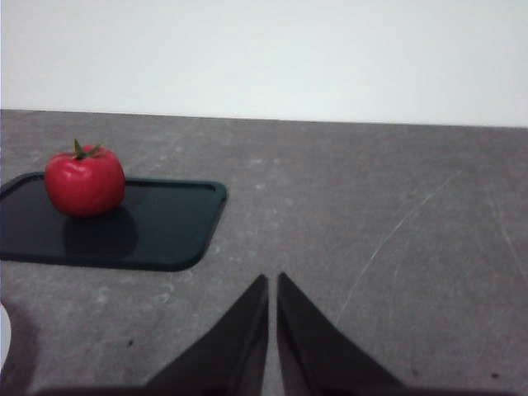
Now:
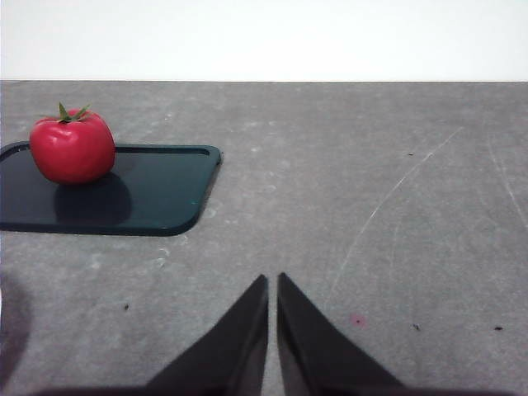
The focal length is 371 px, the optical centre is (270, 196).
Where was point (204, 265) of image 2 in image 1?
[207, 302]
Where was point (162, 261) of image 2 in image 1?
[167, 297]
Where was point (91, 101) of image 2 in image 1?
[103, 134]
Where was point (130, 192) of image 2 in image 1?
[138, 226]
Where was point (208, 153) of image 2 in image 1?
[214, 189]
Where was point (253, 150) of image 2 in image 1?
[258, 187]
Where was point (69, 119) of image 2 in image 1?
[84, 155]
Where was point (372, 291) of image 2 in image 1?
[372, 334]
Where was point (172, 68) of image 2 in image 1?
[182, 105]
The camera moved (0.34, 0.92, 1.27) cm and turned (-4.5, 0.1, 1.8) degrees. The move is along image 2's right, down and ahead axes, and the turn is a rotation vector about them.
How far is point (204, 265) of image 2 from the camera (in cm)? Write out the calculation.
In image 1: (207, 302)
Lens distortion: small
Without the rotation = (207, 302) rotated by (4.5, -0.1, -1.8) degrees = (210, 273)
Parallax in y = 273 - 265 = 8 px, too small to triangulate
Estimated depth ≈ 29.3 cm
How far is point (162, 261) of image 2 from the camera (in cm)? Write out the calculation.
In image 1: (167, 297)
Lens distortion: small
Without the rotation = (167, 297) rotated by (4.5, -0.1, -1.8) degrees = (171, 269)
Parallax in x = 171 - 162 = 9 px, too small to triangulate
Estimated depth ≈ 29.8 cm
